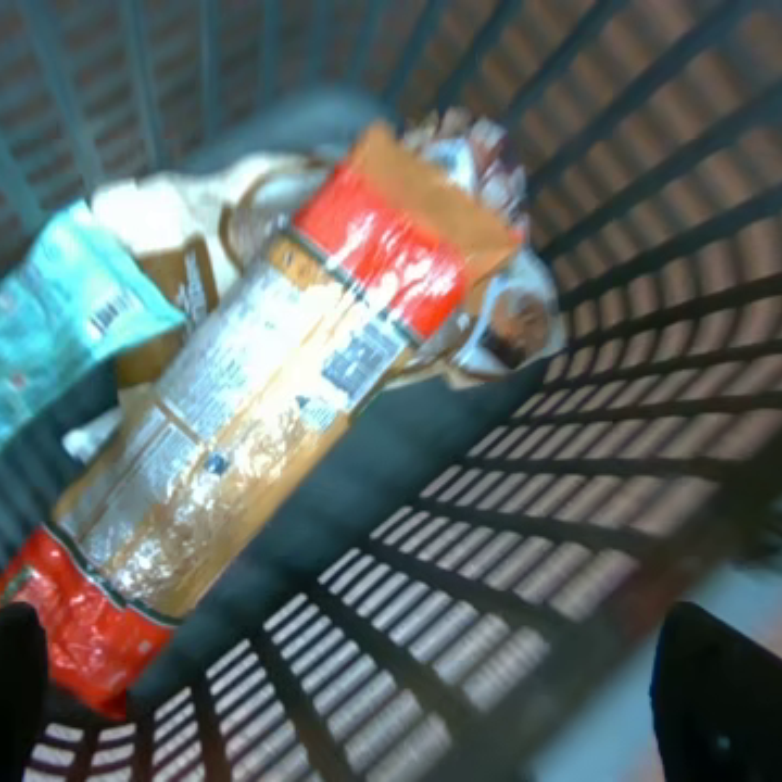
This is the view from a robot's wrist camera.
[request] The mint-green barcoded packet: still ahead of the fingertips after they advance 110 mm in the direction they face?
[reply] Yes.
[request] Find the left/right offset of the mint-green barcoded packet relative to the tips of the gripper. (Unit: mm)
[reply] Estimate: 130 mm left.
